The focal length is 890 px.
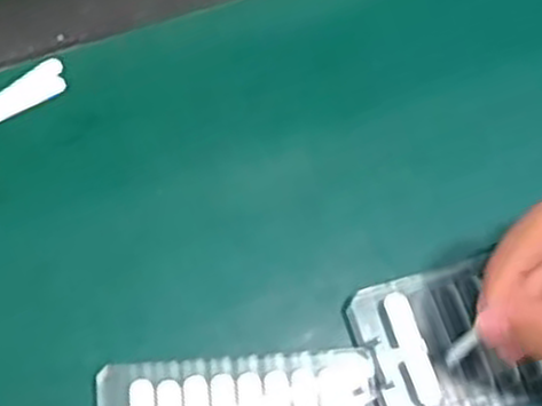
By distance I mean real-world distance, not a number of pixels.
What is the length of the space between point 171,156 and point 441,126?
14.3cm

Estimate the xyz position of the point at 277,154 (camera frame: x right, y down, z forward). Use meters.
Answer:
(0.003, -0.024, 0.440)

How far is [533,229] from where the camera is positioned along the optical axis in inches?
13.82

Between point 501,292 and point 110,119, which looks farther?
point 110,119

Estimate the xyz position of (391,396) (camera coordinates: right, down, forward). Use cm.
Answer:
(5.3, 8.6, 39.8)

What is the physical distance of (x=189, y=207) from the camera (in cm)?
42.5

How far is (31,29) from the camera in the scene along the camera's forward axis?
1.482 ft

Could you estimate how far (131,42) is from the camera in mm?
451

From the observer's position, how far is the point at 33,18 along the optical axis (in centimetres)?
45.5

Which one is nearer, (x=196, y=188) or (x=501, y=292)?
(x=501, y=292)

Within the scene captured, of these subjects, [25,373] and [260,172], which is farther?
[260,172]

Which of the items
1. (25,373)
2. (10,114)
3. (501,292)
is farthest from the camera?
(10,114)

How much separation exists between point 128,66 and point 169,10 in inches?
1.57

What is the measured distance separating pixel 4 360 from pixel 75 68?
152mm

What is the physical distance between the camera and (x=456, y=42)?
1.575 feet

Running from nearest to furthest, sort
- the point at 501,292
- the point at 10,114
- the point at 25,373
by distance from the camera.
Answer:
the point at 501,292 < the point at 25,373 < the point at 10,114

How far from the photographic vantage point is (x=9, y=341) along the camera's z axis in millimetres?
398

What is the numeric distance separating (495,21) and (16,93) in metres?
0.25

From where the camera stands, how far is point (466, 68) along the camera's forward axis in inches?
18.92

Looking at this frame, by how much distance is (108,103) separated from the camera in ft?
1.43

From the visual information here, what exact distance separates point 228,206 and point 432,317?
0.11 m

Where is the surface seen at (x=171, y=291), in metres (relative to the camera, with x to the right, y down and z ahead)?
(-0.047, 0.041, 0.411)

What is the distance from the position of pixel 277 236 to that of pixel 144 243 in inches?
2.55
